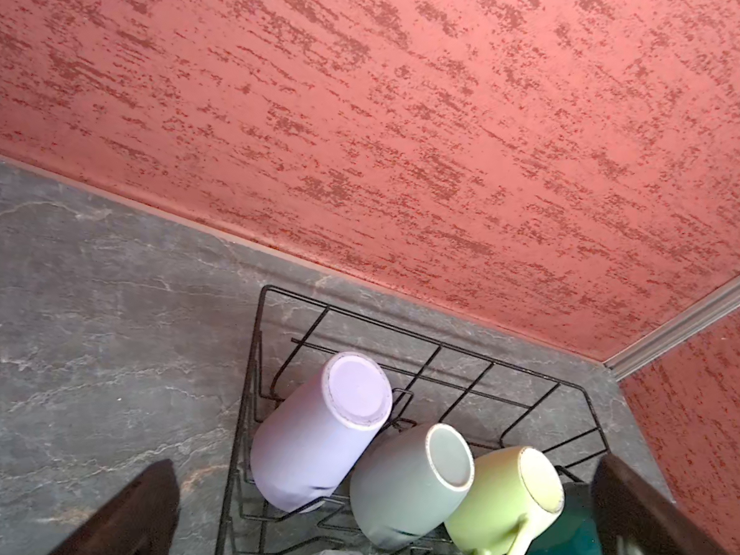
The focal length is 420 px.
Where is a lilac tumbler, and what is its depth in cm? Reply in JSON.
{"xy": [315, 435], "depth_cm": 31.5}
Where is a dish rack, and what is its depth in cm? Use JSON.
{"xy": [506, 406], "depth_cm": 64.0}
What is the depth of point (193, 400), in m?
0.398
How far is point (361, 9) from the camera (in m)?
0.401
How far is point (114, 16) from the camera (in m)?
0.387
